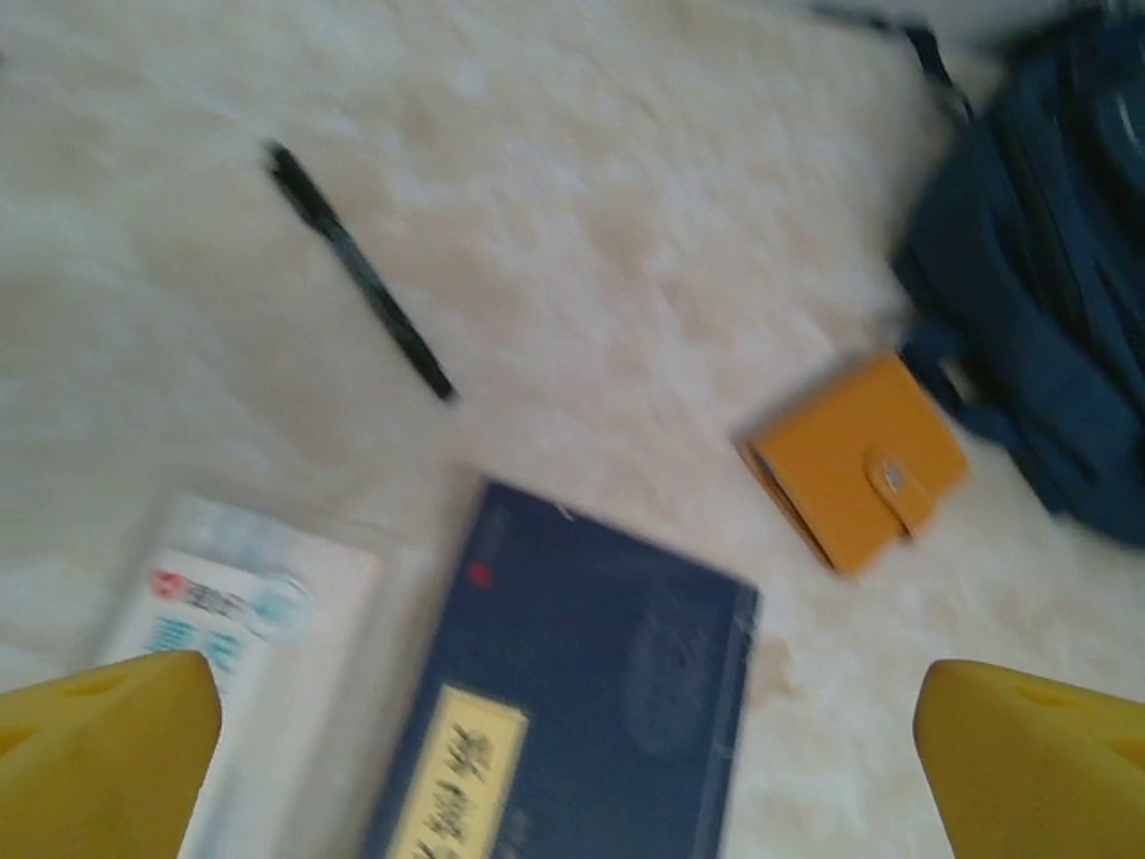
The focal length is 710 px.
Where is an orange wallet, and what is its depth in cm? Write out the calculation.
Pixel: (856, 464)
Endpoints: (815, 395), (907, 536)
Apparent size = sqrt((907 - 815)^2 + (536 - 395)^2) = 168 px
Physical size ≈ 7.8 cm
Depth = focal length * physical size / apparent size = 710 * 7.8 / 168 = 33.0 cm
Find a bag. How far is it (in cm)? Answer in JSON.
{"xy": [1020, 260], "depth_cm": 35.9}
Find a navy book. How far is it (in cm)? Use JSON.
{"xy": [569, 732], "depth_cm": 25.2}
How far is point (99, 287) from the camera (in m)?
0.271
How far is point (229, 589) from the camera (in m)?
0.245
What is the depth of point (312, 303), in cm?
29.5
